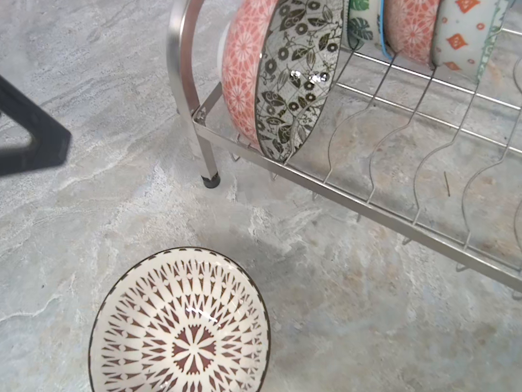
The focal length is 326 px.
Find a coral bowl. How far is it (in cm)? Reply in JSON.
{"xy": [298, 57], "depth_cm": 26.3}
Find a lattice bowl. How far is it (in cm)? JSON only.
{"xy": [179, 348], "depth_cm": 24.6}
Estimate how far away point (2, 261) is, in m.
0.302
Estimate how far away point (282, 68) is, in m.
0.266
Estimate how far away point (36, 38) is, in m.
0.421
